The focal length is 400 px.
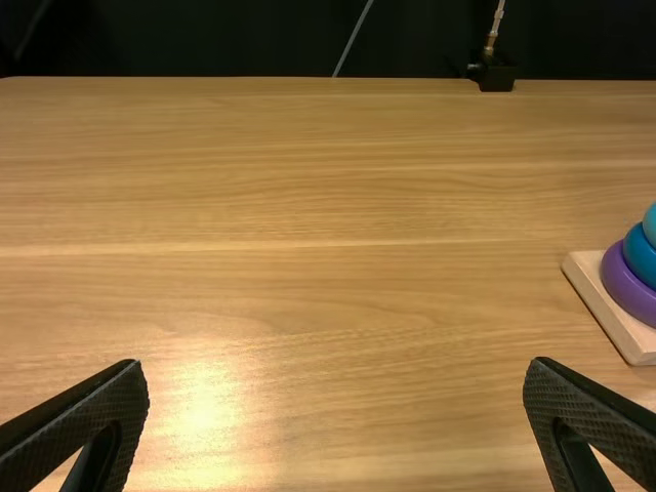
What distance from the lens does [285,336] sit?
0.249 meters

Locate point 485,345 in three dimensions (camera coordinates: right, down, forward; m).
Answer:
(0.095, 0.063, 0.248)

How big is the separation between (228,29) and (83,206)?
1.173 feet

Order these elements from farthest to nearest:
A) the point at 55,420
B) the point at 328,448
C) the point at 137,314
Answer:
the point at 137,314 → the point at 328,448 → the point at 55,420

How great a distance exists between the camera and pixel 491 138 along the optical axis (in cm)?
45.1

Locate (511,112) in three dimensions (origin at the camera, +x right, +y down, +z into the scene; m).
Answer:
(0.229, -0.168, 0.507)

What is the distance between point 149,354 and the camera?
237 mm

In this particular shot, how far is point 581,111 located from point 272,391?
0.529 metres

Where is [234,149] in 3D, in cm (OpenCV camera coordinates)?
(-10.1, -9.9, 41.6)

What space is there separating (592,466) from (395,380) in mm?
170

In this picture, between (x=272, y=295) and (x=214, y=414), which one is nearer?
(x=214, y=414)

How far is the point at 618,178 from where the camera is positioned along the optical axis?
0.398 metres

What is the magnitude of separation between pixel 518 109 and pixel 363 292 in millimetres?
382

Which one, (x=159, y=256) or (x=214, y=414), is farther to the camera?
(x=159, y=256)

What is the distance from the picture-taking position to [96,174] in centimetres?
37.4

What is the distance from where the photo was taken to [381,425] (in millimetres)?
209

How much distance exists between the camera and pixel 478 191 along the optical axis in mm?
373

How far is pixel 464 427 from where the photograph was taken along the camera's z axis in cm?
20.9

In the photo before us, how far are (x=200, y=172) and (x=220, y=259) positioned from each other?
12.4cm

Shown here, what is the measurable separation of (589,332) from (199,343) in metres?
0.248

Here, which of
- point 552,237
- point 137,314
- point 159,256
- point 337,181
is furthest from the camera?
point 337,181

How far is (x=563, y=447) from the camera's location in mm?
69

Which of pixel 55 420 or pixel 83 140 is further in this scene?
pixel 83 140
